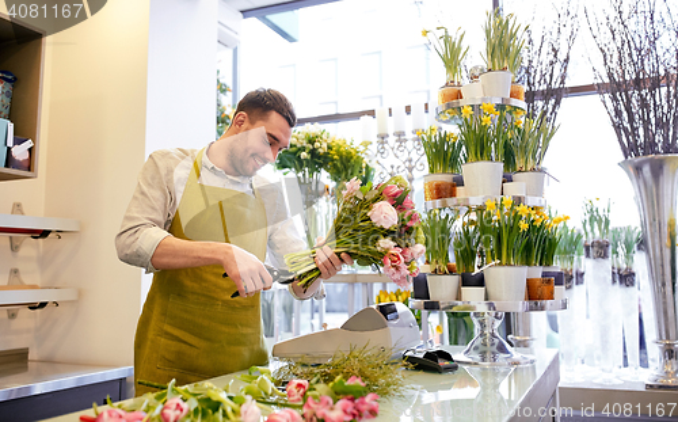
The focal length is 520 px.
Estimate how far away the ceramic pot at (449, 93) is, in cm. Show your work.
Edges: (437, 94), (461, 94)
Actual span ~ 7.5 cm
Span in the image = 461 - 437 = 24 px
Depth = focal length * actual span / span in the image = 520 * 7.5 / 24 = 162.5 cm
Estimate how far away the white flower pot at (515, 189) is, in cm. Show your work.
Edges: (502, 189), (526, 188)
Actual span ~ 6.7 cm
Span in the image = sqrt((526 - 502)**2 + (189 - 188)**2) = 24 px
Depth = focal length * actual span / span in the image = 520 * 6.7 / 24 = 145.2 cm
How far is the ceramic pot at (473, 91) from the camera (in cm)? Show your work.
Edges: (461, 90), (482, 90)
Actual span ~ 6.6 cm
Span in the image = 482 - 461 = 21 px
Depth = focal length * actual span / span in the image = 520 * 6.6 / 21 = 163.4 cm
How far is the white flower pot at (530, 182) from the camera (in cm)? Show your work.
Edges: (512, 180), (544, 180)
Actual span ~ 9.5 cm
Span in the image = 544 - 512 = 32 px
Depth = focal length * actual span / span in the image = 520 * 9.5 / 32 = 154.4 cm
